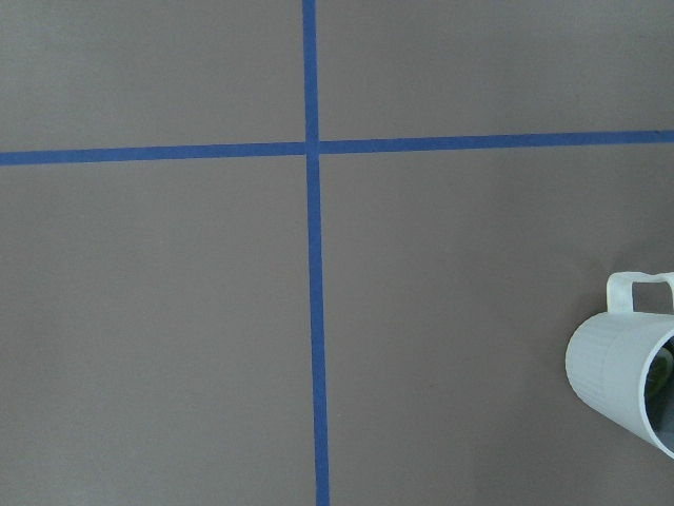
1. From the spot at pixel <398, 354>, how far is the spot at pixel <612, 261>? Report lengths in m. Format: JSON
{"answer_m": 0.176}
2. What's the camera's distance to the spot at pixel <429, 144>? Report lengths in m. Format: JSON
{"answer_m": 0.369}
3. If I'm looking through this camera, how far away is the spot at pixel <160, 92>? Report lengths in m. Format: JSON
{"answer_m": 0.368}
